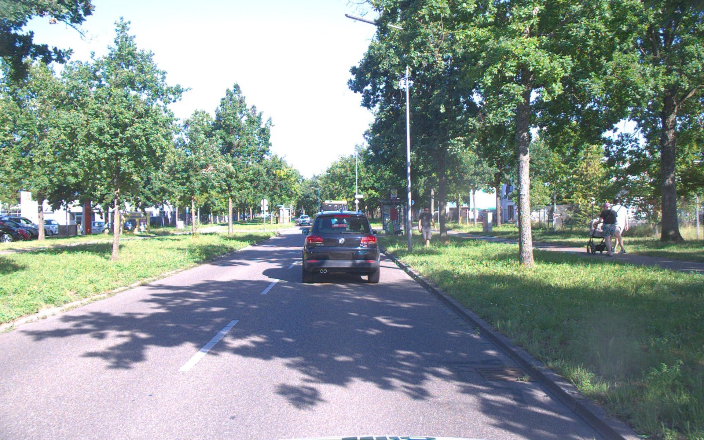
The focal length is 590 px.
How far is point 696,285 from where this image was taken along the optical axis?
10.2m

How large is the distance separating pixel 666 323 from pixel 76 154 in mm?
18806

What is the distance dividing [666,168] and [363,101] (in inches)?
502

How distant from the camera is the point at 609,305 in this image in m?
9.09

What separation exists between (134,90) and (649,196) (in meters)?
23.4

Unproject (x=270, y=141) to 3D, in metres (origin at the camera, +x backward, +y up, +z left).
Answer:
(-45.57, 5.52, 6.72)

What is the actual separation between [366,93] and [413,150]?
4271 millimetres

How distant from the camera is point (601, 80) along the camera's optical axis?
1309cm

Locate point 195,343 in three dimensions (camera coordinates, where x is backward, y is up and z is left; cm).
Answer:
(-719, -148, 197)

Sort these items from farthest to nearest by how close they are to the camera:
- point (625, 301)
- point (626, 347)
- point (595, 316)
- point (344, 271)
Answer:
point (344, 271) → point (625, 301) → point (595, 316) → point (626, 347)

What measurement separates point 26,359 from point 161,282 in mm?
8477

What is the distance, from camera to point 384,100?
86.2ft

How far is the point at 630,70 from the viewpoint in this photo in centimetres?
1389

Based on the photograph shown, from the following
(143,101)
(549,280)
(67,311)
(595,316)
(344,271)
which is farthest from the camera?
(143,101)

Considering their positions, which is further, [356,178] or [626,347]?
[356,178]

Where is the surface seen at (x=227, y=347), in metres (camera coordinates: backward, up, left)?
(-7.07, -1.49, 1.56)

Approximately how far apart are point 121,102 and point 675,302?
17449mm

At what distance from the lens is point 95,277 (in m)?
15.6

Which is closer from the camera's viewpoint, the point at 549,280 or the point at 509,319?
the point at 509,319

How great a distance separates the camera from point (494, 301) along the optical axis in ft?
31.9

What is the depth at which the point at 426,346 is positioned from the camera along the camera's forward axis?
719 centimetres

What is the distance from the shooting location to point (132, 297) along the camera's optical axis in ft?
40.5

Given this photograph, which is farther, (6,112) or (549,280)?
(6,112)
